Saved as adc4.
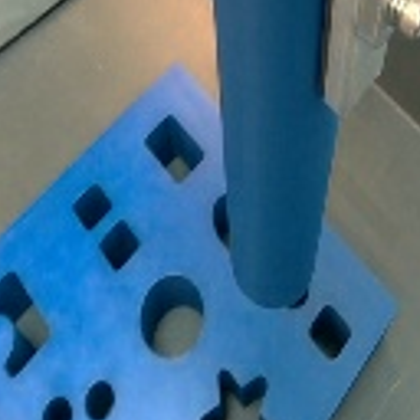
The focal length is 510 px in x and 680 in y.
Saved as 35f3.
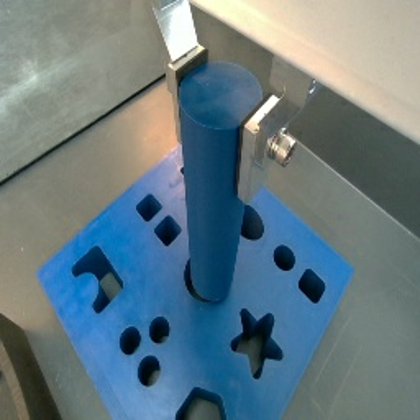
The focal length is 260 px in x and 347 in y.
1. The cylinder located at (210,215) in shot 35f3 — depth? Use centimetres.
14.2 cm
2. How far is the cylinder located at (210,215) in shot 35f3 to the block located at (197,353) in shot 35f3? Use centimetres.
11.9 cm
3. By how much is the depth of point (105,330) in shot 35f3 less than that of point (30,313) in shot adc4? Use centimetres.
18.2 cm
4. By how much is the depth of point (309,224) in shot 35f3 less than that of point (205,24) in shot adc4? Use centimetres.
15.8 cm
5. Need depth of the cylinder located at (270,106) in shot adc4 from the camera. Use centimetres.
13.5 cm
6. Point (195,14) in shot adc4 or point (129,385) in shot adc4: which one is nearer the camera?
Point (129,385) in shot adc4
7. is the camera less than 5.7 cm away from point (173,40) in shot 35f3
No
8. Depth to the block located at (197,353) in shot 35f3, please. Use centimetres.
21.9 cm
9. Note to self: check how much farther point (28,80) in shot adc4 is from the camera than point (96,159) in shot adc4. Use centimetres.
9.4 cm
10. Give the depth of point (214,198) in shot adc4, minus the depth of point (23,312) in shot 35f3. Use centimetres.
9.9 cm
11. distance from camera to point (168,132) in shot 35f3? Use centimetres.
41.2 cm
